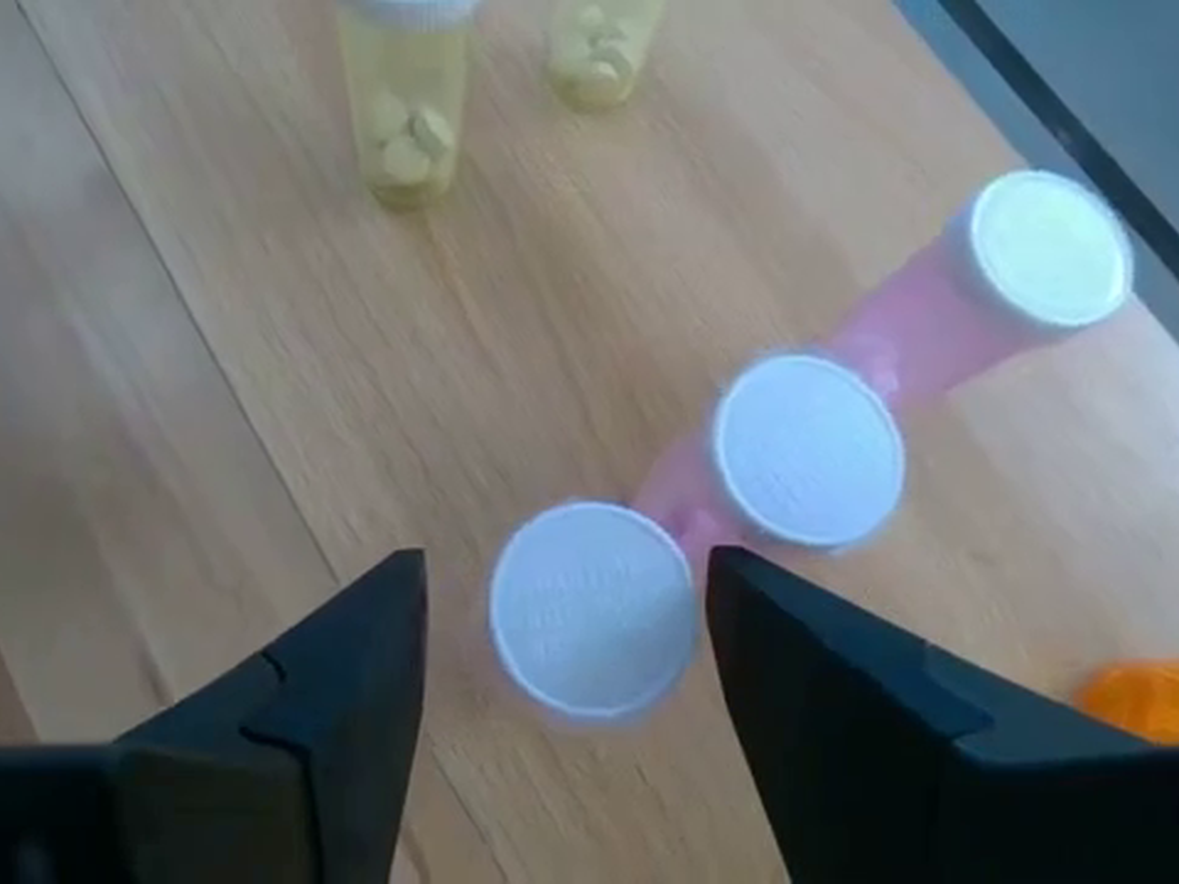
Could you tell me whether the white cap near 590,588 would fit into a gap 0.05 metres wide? Yes.
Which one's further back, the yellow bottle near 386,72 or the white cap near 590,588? The yellow bottle.
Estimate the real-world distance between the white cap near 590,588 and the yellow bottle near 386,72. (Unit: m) 0.103 metres.
